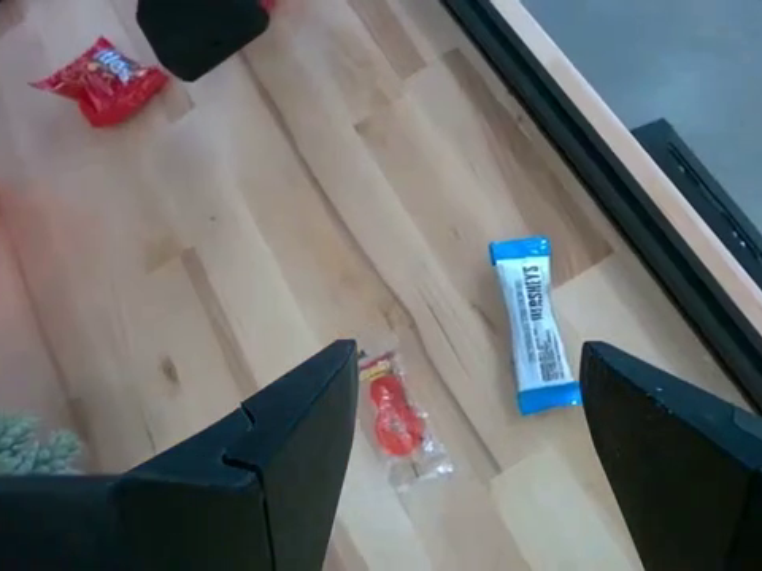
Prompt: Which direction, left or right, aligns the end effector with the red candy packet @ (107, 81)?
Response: Confirmed: left.

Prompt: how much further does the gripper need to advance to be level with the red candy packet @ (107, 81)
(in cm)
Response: Still 28.8cm.

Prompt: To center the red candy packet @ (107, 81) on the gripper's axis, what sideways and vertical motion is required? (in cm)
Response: Move the gripper 24.0cm to the left and 6.1cm up.

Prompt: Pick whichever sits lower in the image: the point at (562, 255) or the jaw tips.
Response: The jaw tips are lower in the image.

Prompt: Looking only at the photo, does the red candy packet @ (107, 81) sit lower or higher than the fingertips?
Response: In the photo, the red candy packet @ (107, 81) appears higher than the fingertips.

